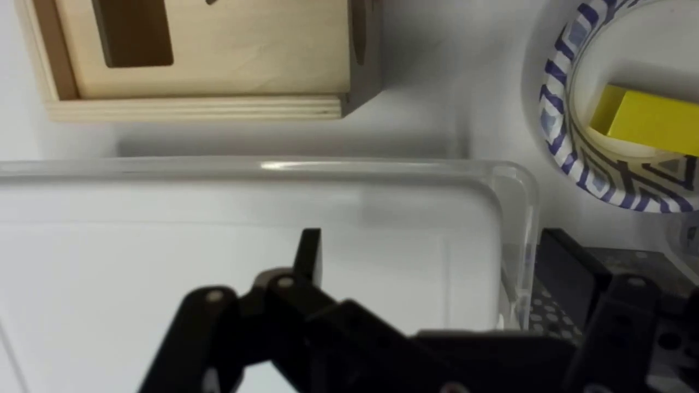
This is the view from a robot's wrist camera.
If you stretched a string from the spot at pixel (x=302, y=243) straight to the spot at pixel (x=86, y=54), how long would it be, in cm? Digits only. 13.7
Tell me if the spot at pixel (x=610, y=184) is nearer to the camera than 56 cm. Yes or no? yes
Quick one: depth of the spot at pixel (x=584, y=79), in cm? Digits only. 25.8
